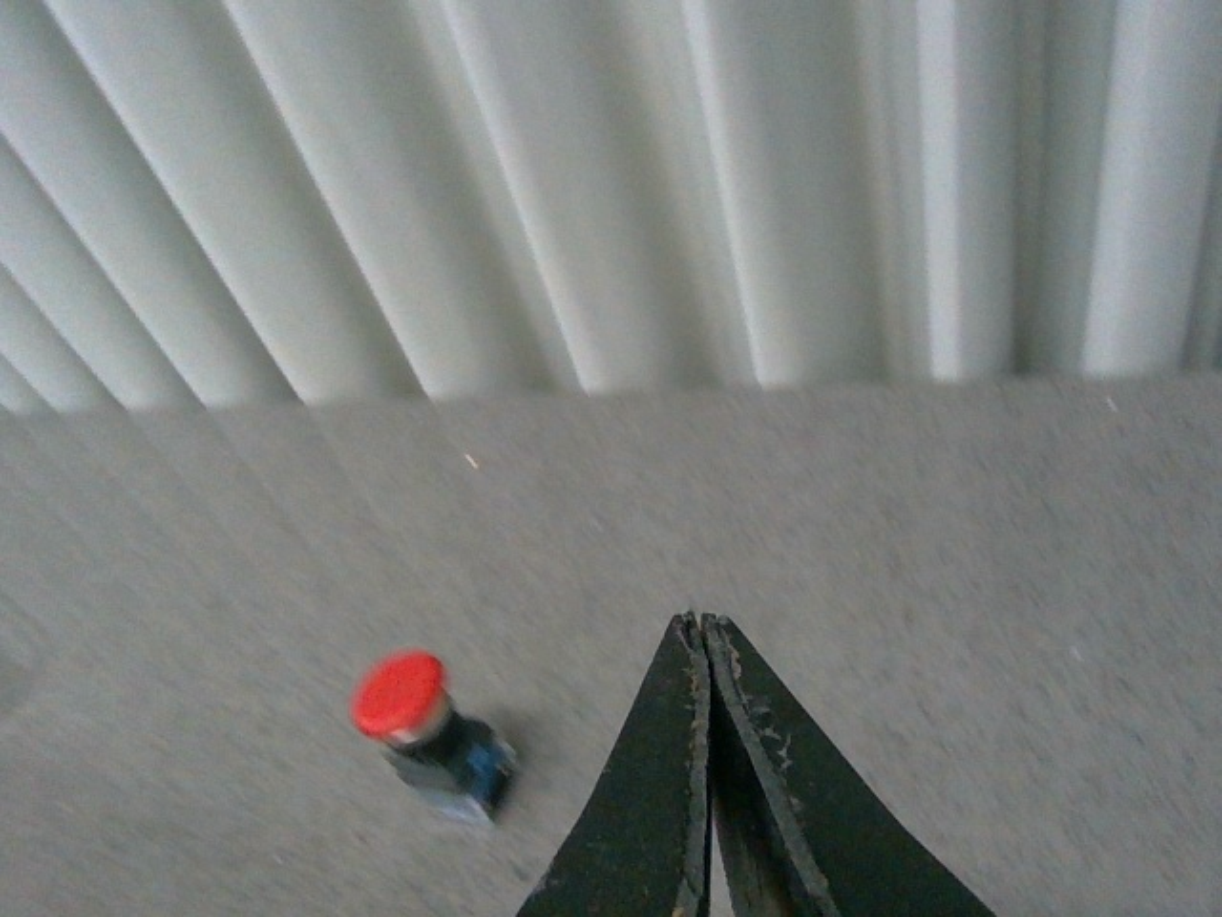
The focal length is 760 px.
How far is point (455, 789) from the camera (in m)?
0.295
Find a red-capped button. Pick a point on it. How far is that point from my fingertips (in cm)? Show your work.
Where the fingertips would meet: pixel (671, 638), depth ≈ 10.0 cm
Red-capped button: pixel (396, 698), depth ≈ 27.7 cm
Ahead = object depth − fingertip depth = 27.7 − 10.0 = 17.7 cm
Right of the fingertips ≈ -8.7 cm
Down from the fingertips ≈ 6.2 cm
Straight-line distance = √(ahead² + right² + down²) = √(17.7² + (-8.7)² + 6.2²) = 20.7 cm
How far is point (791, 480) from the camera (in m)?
0.442
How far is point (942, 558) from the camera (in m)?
0.365
